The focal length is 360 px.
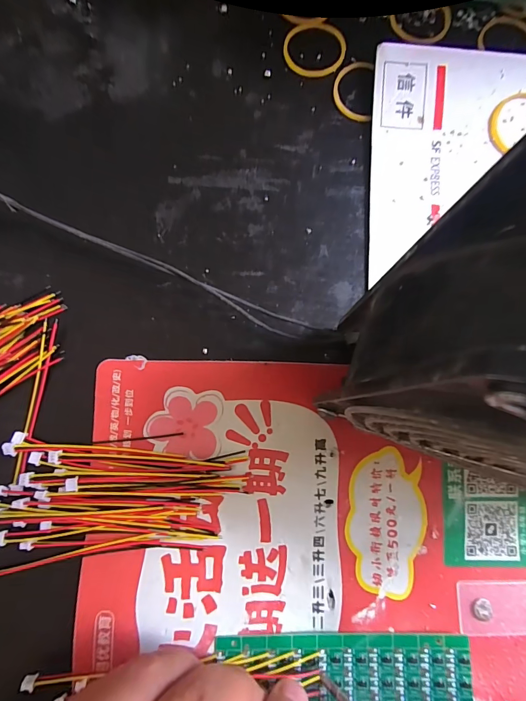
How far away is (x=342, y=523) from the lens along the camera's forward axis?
0.500 ft

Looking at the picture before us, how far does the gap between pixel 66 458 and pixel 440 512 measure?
160mm

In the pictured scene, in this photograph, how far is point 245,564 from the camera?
15.0 centimetres

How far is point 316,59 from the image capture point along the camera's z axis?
17.8cm

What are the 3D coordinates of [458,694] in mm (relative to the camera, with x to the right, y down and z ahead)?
(76, 134, 141)

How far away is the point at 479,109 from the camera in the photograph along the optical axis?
17.1 centimetres

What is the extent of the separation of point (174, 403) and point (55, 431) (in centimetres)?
5.9

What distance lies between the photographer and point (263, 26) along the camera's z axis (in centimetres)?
18.0

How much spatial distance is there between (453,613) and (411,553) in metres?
0.029

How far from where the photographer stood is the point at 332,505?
0.152 meters

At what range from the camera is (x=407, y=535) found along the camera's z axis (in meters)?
0.152

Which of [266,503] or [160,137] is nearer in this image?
[266,503]

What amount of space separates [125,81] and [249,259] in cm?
10.7

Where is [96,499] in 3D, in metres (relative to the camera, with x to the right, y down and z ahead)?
(-0.068, 0.061, 0.148)

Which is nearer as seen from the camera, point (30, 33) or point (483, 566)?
point (483, 566)

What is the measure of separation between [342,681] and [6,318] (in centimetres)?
20.3

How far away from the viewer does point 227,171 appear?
0.563 ft

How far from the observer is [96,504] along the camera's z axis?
0.484 feet

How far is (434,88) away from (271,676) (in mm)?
265

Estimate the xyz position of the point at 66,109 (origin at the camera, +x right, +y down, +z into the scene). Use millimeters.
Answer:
(-93, -114, 171)

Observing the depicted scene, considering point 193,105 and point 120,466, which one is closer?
point 120,466
